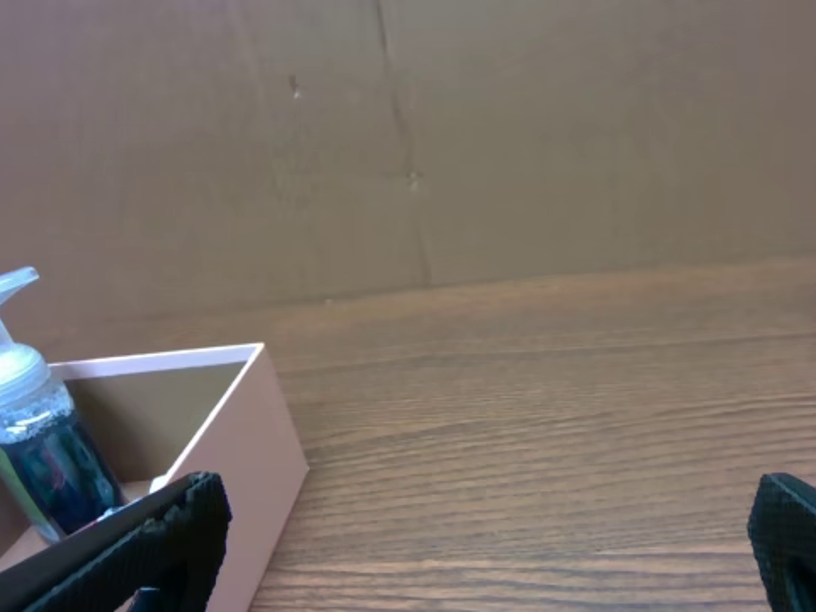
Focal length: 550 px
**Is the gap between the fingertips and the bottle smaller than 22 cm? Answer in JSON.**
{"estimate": false}

